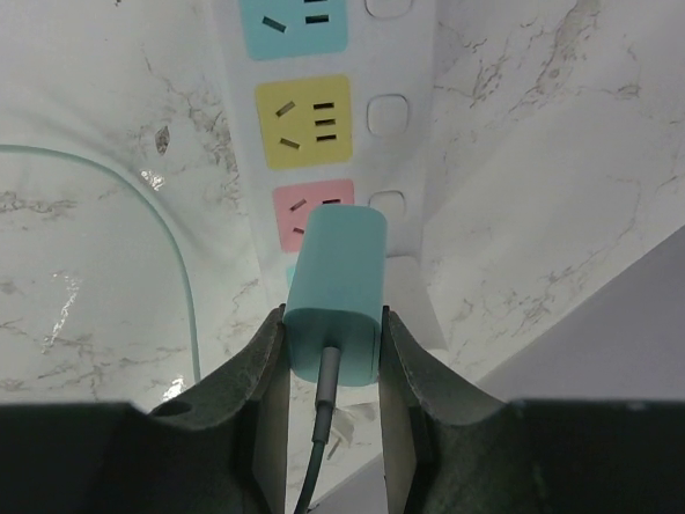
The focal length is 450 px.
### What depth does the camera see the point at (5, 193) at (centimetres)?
about 19.9 centimetres

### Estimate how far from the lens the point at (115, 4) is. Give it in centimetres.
about 16.2 centimetres

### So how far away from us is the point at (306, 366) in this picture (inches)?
about 5.5 inches

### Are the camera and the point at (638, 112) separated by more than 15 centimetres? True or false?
true

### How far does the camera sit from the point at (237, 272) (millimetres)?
about 247 millimetres

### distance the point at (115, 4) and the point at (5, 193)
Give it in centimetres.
about 10.0 centimetres

